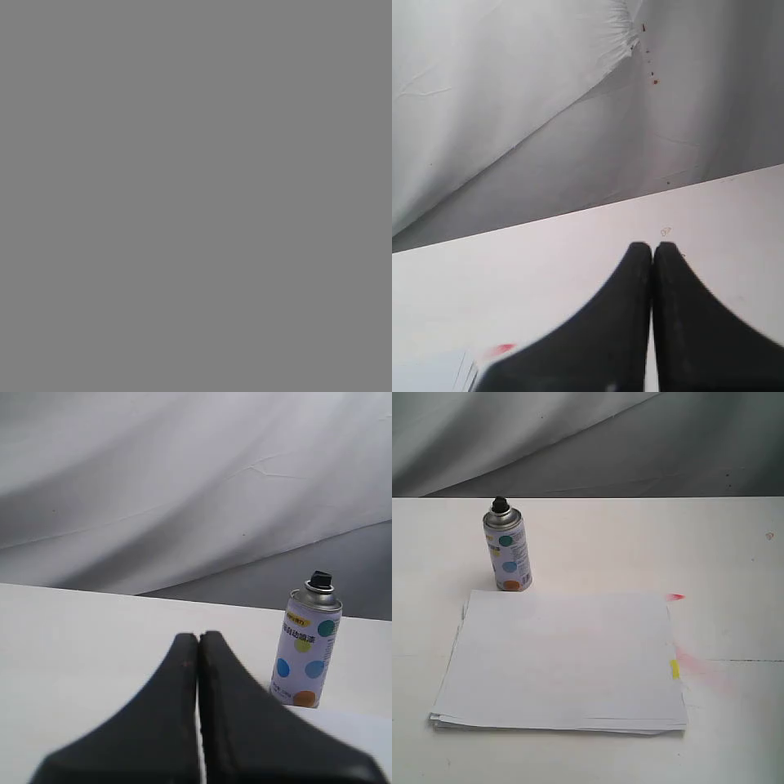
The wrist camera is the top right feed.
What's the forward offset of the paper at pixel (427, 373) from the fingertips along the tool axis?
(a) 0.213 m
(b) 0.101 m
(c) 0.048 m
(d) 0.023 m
(a) 0.213 m
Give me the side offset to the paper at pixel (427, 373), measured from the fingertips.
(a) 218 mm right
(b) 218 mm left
(b) 218 mm left
